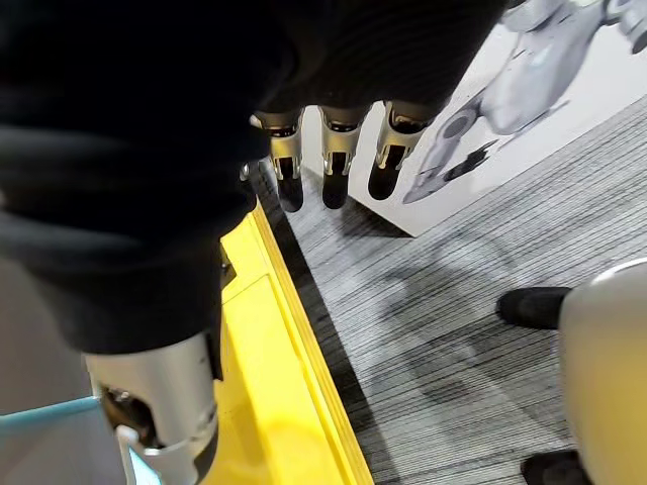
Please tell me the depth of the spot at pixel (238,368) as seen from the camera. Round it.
Approximately 54 cm.
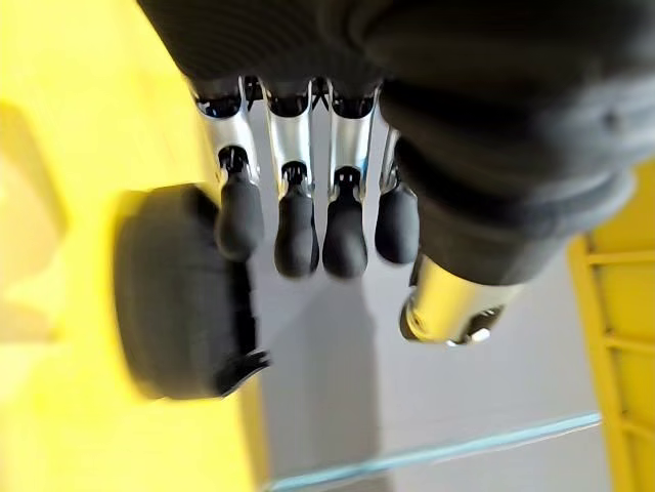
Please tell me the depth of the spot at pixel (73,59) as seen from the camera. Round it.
Approximately 14 cm.
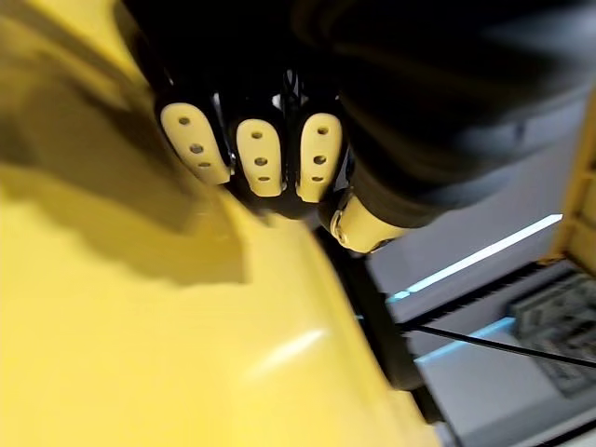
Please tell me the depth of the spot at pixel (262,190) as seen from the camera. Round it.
Approximately 11 cm.
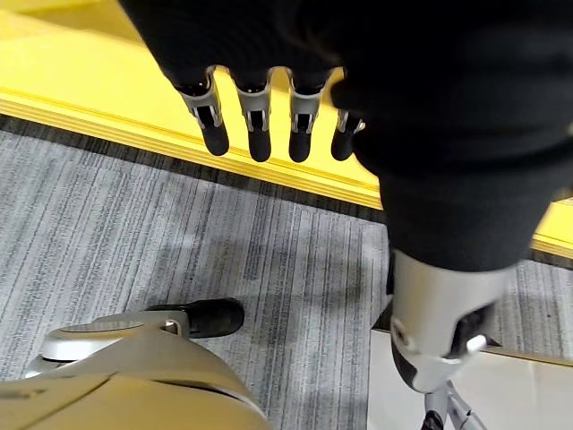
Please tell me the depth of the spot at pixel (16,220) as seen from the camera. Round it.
Approximately 48 cm.
